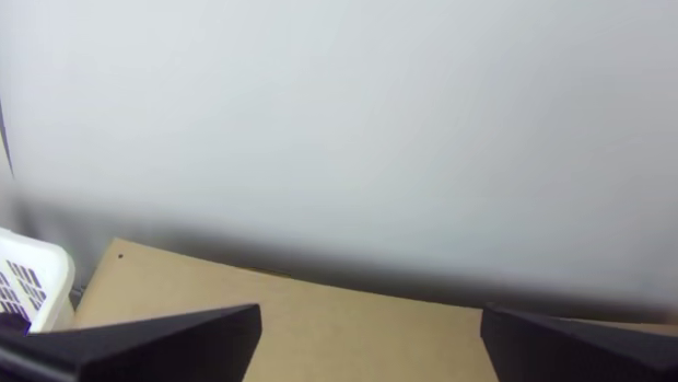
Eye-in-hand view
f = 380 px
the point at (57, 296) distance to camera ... 31.4 cm
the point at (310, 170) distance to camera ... 48.9 cm
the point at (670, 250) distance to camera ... 52.8 cm
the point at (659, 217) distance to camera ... 48.5 cm
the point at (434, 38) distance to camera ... 37.6 cm
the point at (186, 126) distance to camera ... 46.4 cm
